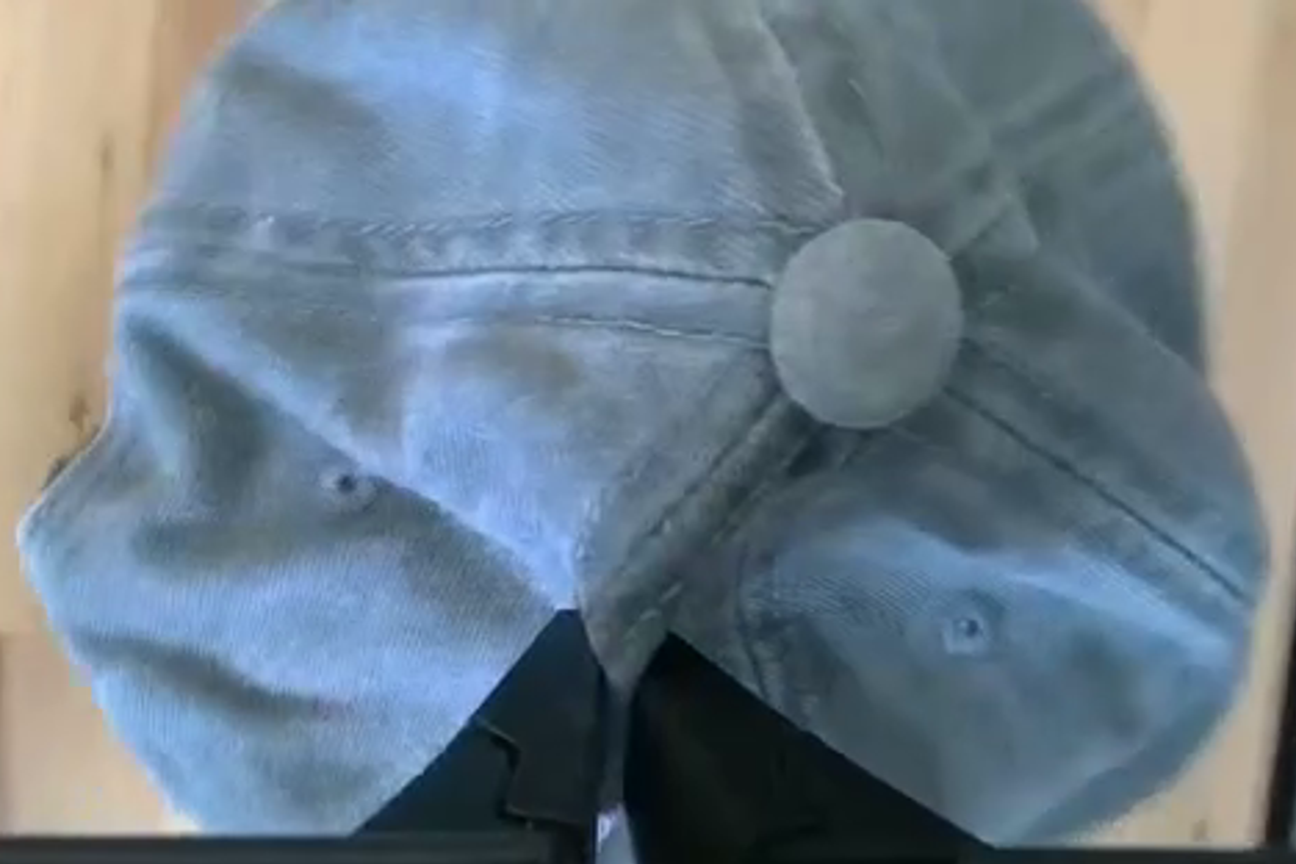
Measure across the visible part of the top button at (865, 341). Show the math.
Real span: about 2.6 cm
Edges: (865, 220), (865, 427)
Apparent span = 427 - 220 = 207 px
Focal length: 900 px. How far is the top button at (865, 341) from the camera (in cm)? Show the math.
Depth = focal length * real span / apparent span = 900 * 2.6 / 207 = 11.3 cm
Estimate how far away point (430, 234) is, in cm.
12.3
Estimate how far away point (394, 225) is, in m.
0.124
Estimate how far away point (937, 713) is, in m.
0.118
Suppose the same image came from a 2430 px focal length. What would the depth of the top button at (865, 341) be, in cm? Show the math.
Depth = focal length * real span / apparent span = 2430 * 2.6 / 207 = 30.5 cm
